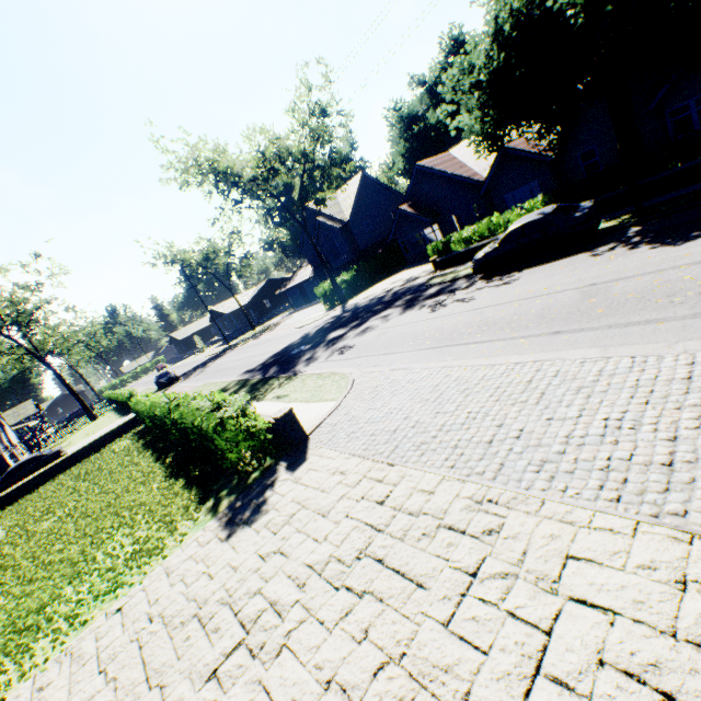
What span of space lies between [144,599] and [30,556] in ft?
25.8

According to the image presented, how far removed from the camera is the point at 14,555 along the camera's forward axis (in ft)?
37.3

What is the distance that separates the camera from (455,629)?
3357mm

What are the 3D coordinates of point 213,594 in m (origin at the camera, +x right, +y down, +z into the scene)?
(-2.11, 3.75, 5.39)

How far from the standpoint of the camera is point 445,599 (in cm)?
365

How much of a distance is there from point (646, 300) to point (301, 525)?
8.01 m

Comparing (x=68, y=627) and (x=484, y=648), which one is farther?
(x=68, y=627)

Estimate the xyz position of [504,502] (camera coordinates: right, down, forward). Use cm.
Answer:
(193, 190, 439)

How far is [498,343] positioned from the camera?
8.61 m

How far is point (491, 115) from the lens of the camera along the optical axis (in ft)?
51.1

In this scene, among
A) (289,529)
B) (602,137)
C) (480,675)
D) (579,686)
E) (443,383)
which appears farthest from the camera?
(602,137)

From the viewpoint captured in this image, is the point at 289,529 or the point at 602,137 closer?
the point at 289,529

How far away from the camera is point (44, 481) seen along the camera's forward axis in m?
20.6

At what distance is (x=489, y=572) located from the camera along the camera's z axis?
369 centimetres

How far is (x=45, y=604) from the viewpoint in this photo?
7461 millimetres

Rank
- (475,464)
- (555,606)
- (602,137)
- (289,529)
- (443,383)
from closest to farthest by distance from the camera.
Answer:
(555,606)
(475,464)
(289,529)
(443,383)
(602,137)

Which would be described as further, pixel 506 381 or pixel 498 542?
pixel 506 381

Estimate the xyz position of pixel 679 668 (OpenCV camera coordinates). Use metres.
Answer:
(2.31, 2.23, 2.46)

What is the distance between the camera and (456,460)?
5496mm

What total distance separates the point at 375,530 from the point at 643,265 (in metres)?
9.21

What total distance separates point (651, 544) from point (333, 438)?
5.91 metres

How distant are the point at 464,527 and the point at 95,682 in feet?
18.3

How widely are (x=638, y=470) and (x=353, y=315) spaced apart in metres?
19.7
